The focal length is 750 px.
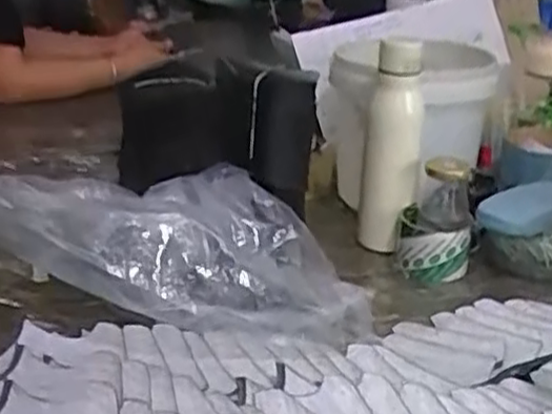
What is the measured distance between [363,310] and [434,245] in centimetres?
15.4

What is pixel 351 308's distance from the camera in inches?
26.70

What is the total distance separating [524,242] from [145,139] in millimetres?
413

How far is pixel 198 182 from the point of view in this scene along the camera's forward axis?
770 mm

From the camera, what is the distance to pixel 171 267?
0.62 m

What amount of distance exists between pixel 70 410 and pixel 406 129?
45.4cm

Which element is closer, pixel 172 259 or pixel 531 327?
pixel 172 259

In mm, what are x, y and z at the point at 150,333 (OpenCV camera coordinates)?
(-112, 113, 679)

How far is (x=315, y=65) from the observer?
38.95 inches

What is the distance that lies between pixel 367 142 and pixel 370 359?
0.865ft

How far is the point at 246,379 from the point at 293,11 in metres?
1.26

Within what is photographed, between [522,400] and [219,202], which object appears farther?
[219,202]

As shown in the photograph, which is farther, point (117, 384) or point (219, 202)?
point (219, 202)

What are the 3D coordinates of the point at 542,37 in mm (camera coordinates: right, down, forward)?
(368, -235, 1027)

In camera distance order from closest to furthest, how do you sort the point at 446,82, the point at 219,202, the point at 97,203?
1. the point at 97,203
2. the point at 219,202
3. the point at 446,82

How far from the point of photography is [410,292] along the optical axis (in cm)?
80.6

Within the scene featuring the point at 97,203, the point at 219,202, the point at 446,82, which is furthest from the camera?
the point at 446,82

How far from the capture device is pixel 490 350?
67.7 cm

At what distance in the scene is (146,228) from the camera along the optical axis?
643 millimetres

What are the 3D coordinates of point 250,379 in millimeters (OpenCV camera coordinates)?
(-20, 140, 609)

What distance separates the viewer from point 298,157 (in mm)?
800

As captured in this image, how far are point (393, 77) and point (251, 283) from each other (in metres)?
0.32

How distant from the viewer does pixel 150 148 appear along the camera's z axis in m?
0.78
